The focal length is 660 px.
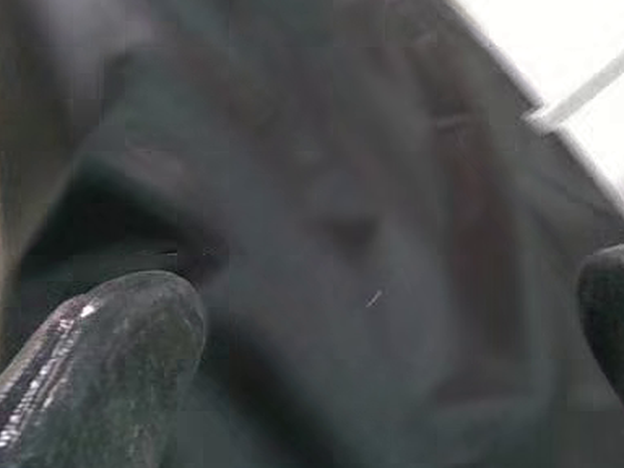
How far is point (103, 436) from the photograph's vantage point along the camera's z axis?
0.246 ft

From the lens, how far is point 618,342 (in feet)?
0.271

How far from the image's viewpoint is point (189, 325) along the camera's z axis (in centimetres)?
8.7

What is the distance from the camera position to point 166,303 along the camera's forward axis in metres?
0.078

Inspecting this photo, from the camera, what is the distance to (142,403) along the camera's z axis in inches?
3.28

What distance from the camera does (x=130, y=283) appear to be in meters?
0.075
